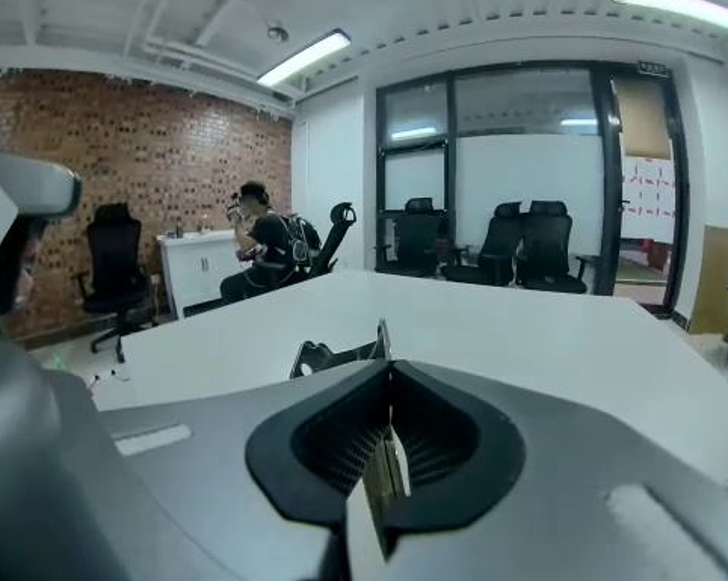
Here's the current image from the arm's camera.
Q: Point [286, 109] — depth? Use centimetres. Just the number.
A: 248
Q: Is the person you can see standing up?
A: No, they're sitting.
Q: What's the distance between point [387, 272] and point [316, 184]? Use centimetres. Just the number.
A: 165
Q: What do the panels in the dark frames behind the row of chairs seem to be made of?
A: They seem to be made of glass, with part of it frosted or covered in white.
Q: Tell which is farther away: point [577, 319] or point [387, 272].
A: point [387, 272]
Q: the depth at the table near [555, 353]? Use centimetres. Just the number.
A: 26
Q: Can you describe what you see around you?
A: I'm looking across a large white table in an office-like room, with several black chairs around it. A person dressed in dark clothes sits on the far left side near a white cabinet. Behind them is a brick-patterned wall, and there are glass panels with dark frames to the right.
